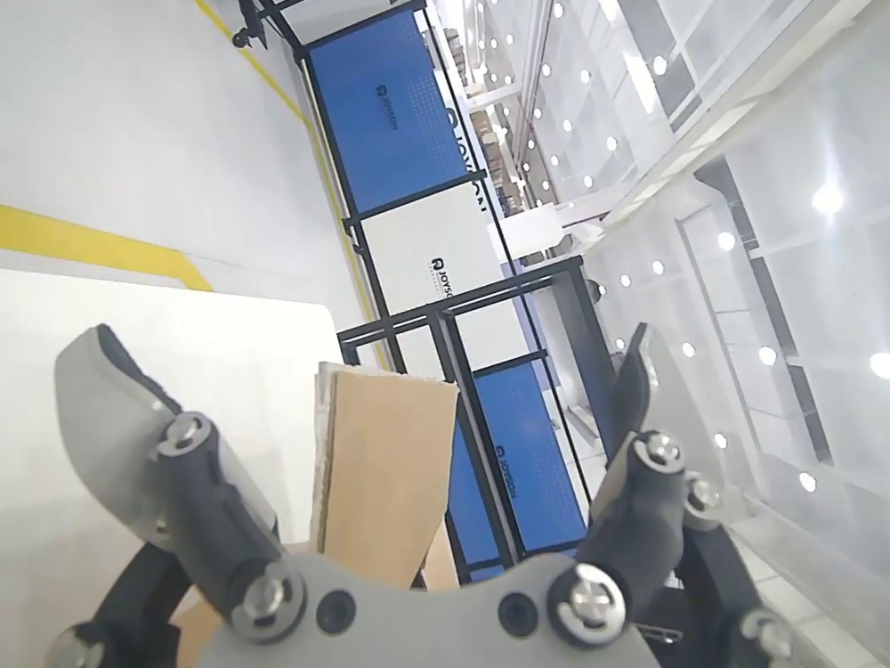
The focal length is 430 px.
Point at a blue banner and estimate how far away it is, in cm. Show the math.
Pixel: (381, 100)
Endpoints: (357, 28), (411, 193)
Apparent span = sqrt((411 - 357)^2 + (193 - 28)^2) = 174 px
Real span: about 133.9 cm
Depth = focal length * real span / apparent span = 430 * 133.9 / 174 = 330.9 cm
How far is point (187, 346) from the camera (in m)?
0.353
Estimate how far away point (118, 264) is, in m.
1.066
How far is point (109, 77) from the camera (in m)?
1.210
